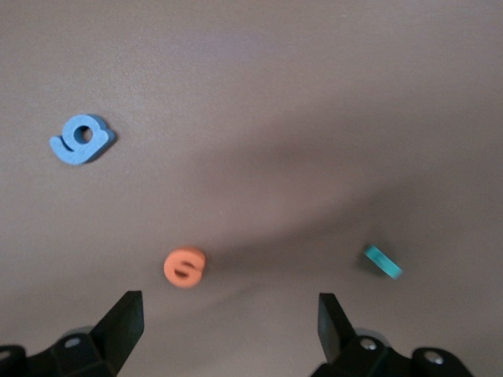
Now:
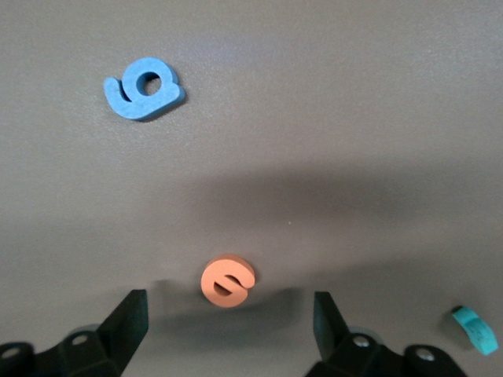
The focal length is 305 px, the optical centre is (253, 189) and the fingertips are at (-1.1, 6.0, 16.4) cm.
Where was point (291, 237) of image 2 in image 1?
[224, 223]
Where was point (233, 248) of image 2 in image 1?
[184, 241]
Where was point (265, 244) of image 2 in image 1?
[206, 233]
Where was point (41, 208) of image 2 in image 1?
[31, 244]
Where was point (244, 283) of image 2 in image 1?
[197, 266]
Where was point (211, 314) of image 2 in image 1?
[179, 294]
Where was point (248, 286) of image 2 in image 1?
[200, 268]
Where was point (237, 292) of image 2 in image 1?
[193, 274]
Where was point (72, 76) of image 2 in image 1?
[25, 141]
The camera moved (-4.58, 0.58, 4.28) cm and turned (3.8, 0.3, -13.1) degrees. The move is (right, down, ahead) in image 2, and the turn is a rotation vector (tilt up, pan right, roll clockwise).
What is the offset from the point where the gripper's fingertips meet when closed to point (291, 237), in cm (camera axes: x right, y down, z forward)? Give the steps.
Match in image 1: (224, 223)
Lens distortion: small
Without the rotation = (224, 223) rotated by (-3.8, -0.3, 13.1) degrees = (213, 236)
Parallax in x = 213 - 291 = -78 px
Pixels from centre = 213 - 253 = -40 px
Depth = (focal length * move right - pixels from centre * move ahead) / parallax = (305 * (-4.58) - (-40) * 4.28) / (-78) = (-1396.9 - (-171.2)) / (-78) = -1225.7 / (-78) = 15.7 cm
Right of the camera = (x - centre x) * depth / focal length = (291 - 253) * 15.7 / 305 = 2.0 cm
Down from the camera = (y - centre y) * depth / focal length = (237 - 189) * 15.7 / 305 = 2.5 cm
Offset = (right, down, depth) - fingertips = (2.0, 2.5, 15.7) - (-1.1, 6.0, 16.4) = (3.1, -3.5, -0.7) cm
Between the fingers? no
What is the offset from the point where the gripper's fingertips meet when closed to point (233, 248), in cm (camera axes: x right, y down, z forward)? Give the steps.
Match in image 1: (184, 241)
Lens distortion: small
Without the rotation = (184, 241) rotated by (-3.8, -0.3, 13.1) degrees = (169, 244)
Parallax in x = 169 - 233 = -64 px
Pixels from centre = 169 - 253 = -84 px
Depth = (focal length * move right - pixels from centre * move ahead) / parallax = (305 * (-4.58) - (-84) * 4.28) / (-64) = (-1396.9 - (-359.52)) / (-64) = -1037.38 / (-64) = 16.2 cm
Right of the camera = (x - centre x) * depth / focal length = (233 - 253) * 16.2 / 305 = -1.1 cm
Down from the camera = (y - centre y) * depth / focal length = (248 - 189) * 16.2 / 305 = 3.1 cm
Offset = (right, down, depth) - fingertips = (-1.1, 3.1, 16.2) - (-1.1, 6.0, 16.4) = (0.0, -2.9, -0.2) cm
Between the fingers? no
